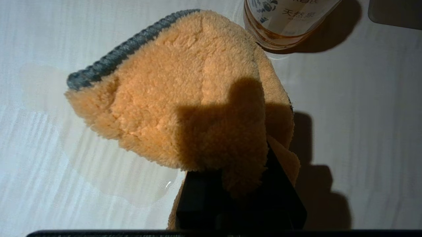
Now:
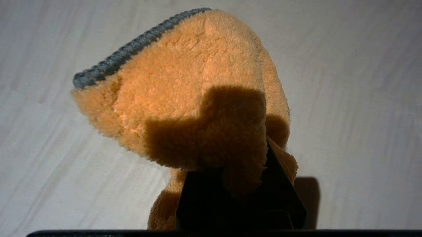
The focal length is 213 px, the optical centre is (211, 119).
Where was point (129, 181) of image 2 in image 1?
[19, 133]
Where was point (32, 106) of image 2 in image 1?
out of view
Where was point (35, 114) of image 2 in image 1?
out of view
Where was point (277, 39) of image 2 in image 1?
out of view
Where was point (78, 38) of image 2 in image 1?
out of view
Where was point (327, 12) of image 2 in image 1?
out of view
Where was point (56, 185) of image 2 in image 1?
out of view
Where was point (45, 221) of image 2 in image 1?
out of view
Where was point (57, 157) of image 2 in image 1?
out of view
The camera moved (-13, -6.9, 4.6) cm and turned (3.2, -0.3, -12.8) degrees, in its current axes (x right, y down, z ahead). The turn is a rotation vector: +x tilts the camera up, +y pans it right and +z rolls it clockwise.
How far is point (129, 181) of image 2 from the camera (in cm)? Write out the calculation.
Same point in image 1: (19, 133)
Lens distortion: small
With the camera's turn undone = (19, 133) rotated by (-3.2, 0.3, 12.8) degrees = (21, 102)
Shift in x = 21 - 129 = -108 px
Pixels from centre = 21 - 211 = -190 px
Depth = (focal length * move right - pixels from centre * move ahead) / shift = (213 * (-13) - (-190) * 4.6) / (-108) = (-2769 - (-874)) / (-108) = -1895 / (-108) = 17.5 cm
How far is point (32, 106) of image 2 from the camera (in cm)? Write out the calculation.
Same point in image 1: out of view, so can't triangulate
Estimated depth ≈ 18.7 cm
